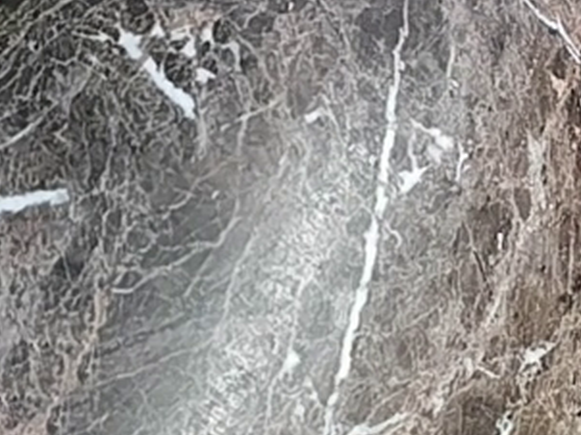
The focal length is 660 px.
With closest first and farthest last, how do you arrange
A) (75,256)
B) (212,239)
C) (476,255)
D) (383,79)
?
(75,256) → (212,239) → (383,79) → (476,255)

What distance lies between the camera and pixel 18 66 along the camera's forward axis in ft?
0.635

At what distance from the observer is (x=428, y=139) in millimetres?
293

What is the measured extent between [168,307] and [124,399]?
3.4 cm

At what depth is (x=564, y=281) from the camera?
0.345 metres

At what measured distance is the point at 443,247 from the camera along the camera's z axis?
0.291 meters

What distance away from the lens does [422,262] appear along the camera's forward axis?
283 millimetres

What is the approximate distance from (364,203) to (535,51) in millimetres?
165

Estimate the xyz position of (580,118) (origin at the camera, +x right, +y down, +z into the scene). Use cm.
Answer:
(17.6, -5.5, 37.2)

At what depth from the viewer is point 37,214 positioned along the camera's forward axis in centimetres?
19.4

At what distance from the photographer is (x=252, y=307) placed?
234 mm

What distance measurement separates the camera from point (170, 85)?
22.4cm

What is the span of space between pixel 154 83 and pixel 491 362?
0.203 m

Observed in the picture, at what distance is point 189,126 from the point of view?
0.745 feet

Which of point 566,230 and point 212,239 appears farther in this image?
point 566,230

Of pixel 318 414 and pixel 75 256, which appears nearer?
pixel 75 256

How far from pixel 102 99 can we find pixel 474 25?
204 millimetres

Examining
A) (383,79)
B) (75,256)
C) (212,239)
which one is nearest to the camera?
(75,256)

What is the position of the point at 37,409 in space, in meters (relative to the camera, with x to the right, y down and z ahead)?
(-0.076, 0.061, 0.188)

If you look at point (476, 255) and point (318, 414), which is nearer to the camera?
point (318, 414)

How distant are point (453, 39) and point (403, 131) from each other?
0.065 metres

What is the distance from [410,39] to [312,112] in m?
0.072

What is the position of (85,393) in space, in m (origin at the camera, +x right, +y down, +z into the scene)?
(-0.063, 0.057, 0.197)
